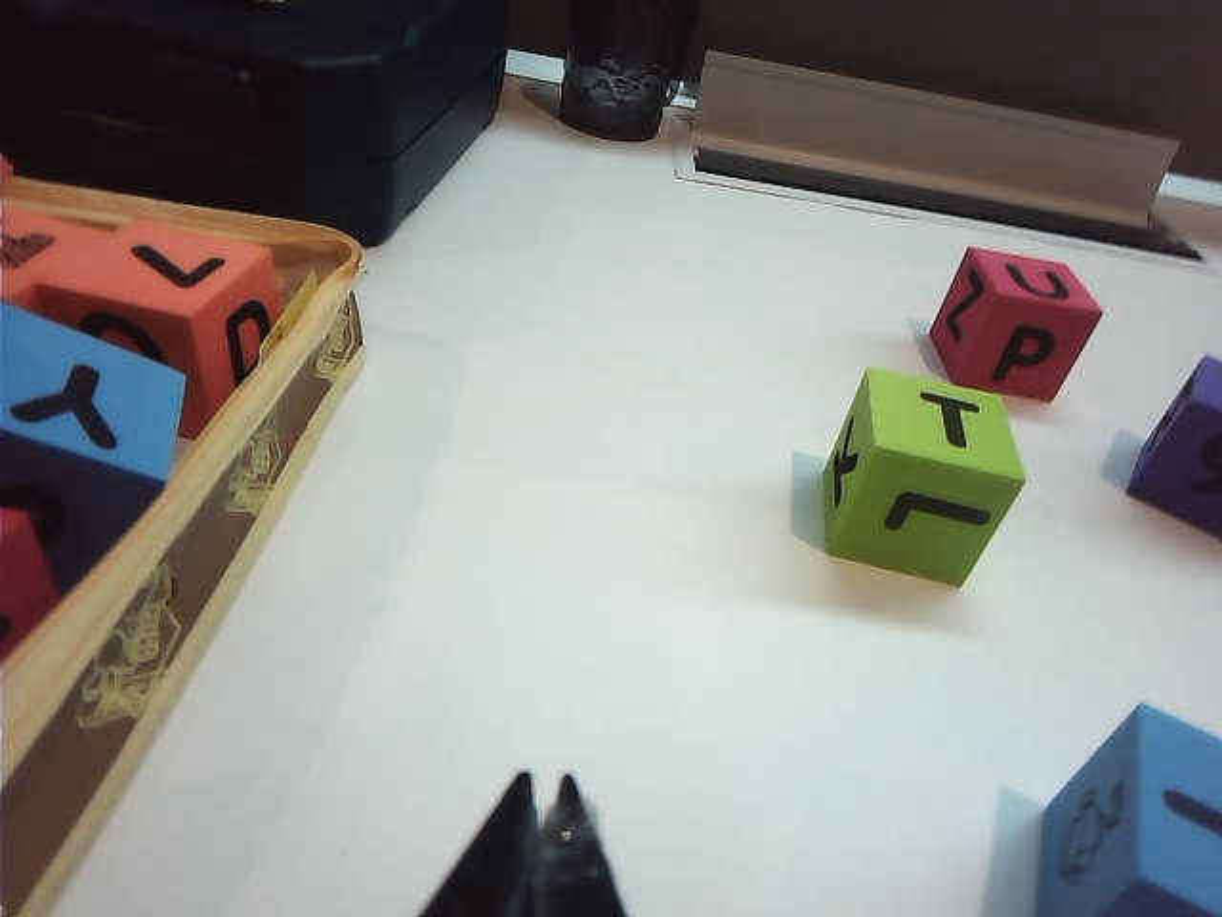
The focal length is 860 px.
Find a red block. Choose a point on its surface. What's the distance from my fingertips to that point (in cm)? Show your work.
Where the fingertips would meet: pixel (542, 808), depth ≈ 9.5 cm
Red block: pixel (1014, 321), depth ≈ 40.0 cm
Forward = object depth - fingertip depth = 40.0 - 9.5 = 30.5 cm
Right of the fingertips ≈ 18.7 cm
Down from the fingertips ≈ -10.2 cm
Straight-line distance = √(forward² + right² + down²) = √(30.5² + 18.7² + (-10.2)²) = 37.2 cm
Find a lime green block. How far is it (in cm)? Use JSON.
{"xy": [923, 476], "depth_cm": 28.4}
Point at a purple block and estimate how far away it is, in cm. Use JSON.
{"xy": [1184, 444], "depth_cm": 35.3}
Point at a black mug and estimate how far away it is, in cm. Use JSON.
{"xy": [623, 67], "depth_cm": 59.3}
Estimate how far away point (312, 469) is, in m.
0.30
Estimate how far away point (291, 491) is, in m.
0.29
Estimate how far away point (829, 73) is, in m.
0.64
